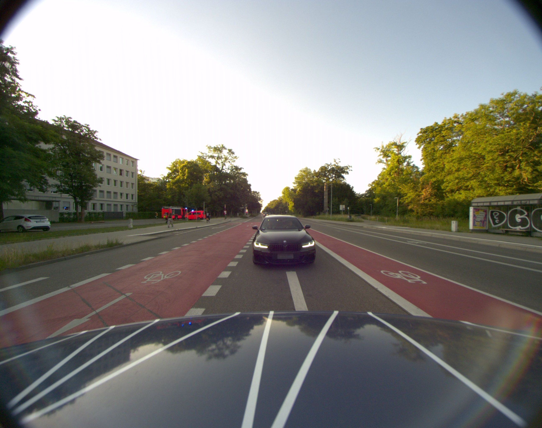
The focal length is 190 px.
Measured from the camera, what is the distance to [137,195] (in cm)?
5695

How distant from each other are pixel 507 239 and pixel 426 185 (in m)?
20.7

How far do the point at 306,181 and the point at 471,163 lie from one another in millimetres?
50393

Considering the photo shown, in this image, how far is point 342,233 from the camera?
15353 millimetres

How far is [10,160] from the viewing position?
46.5 feet

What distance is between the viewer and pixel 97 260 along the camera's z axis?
741cm

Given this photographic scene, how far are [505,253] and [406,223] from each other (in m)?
17.3

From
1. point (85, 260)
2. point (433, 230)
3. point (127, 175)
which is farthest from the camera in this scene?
point (127, 175)

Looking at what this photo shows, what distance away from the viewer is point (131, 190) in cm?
5491

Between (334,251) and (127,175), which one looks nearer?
(334,251)

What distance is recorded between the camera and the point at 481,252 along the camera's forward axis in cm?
871

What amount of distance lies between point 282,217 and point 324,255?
54.8 m

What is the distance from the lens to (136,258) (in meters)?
7.47

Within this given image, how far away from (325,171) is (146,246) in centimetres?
6293

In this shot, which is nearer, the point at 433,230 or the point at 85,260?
the point at 85,260

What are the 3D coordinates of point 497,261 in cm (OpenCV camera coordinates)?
(844, 168, 712)

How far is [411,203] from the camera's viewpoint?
31415 mm

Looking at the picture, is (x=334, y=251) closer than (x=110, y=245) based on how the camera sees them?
Yes

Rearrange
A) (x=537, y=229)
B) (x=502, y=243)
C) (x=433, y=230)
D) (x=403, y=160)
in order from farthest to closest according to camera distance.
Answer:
(x=403, y=160), (x=433, y=230), (x=537, y=229), (x=502, y=243)

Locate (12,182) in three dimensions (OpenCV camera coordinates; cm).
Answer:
(-2010, -264, 1475)

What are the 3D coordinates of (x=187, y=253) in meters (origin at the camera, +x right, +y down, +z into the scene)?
(-3.62, 1.60, 8.10)

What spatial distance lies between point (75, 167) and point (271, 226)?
124ft

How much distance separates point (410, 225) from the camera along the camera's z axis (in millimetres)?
22262
